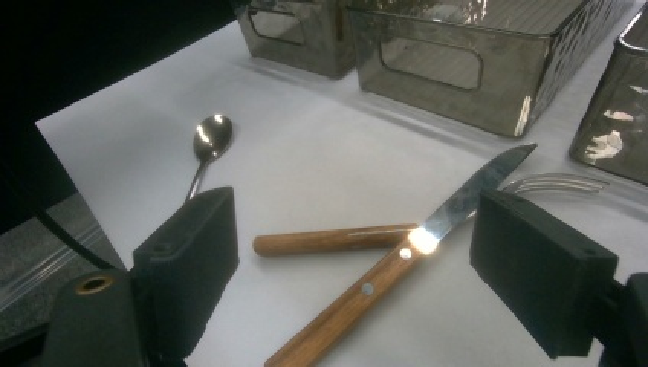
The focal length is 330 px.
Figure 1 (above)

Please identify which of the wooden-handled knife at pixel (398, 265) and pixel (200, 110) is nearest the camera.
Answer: the wooden-handled knife at pixel (398, 265)
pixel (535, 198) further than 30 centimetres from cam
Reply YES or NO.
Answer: NO
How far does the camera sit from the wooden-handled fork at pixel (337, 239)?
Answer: 19.3 centimetres
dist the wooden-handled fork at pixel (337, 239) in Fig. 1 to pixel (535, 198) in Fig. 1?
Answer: 12.4 centimetres
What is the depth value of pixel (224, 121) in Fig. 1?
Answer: 30.1 centimetres
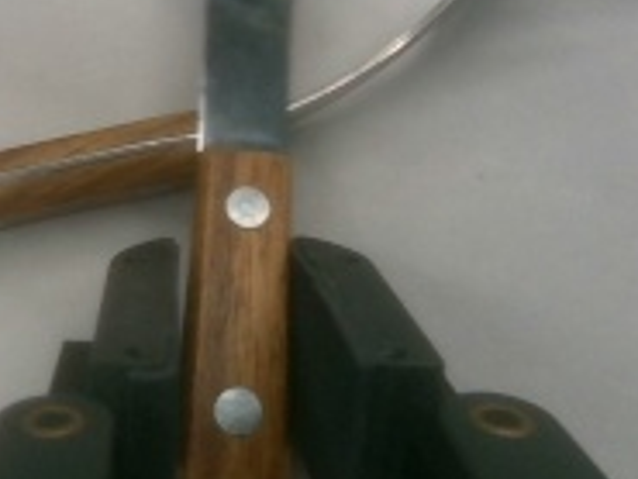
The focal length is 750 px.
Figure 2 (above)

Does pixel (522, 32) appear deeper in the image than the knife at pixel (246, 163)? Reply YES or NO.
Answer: YES
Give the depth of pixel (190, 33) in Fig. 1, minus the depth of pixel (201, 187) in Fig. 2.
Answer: 96.5 centimetres
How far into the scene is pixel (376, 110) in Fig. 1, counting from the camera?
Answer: 29.1 centimetres
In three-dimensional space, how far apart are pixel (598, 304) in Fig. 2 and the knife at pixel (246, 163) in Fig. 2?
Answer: 6.2 centimetres
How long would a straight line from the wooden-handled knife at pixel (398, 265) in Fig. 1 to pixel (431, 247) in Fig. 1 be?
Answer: 2.2 centimetres
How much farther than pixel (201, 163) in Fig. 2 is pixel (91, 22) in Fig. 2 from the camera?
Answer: 4.2 centimetres
